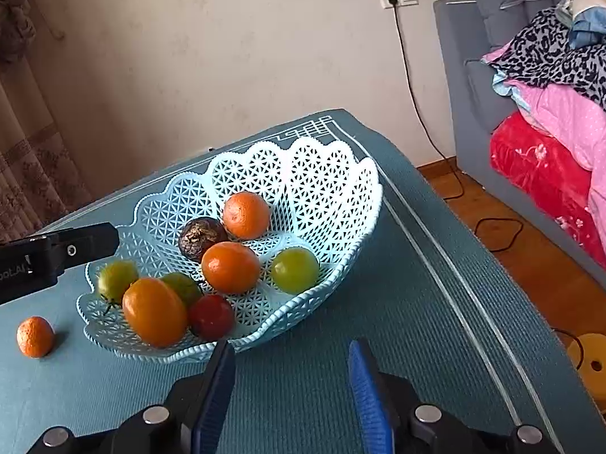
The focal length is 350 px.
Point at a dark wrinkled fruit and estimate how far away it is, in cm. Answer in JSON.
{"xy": [199, 234], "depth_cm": 26.9}
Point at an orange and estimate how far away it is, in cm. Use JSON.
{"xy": [154, 313], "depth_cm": 18.5}
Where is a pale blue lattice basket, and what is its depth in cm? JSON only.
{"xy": [324, 196], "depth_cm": 26.5}
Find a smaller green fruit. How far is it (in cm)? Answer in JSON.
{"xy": [120, 272], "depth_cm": 21.4}
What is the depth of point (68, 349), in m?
0.26
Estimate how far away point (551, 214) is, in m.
1.00
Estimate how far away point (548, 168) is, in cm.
95.2
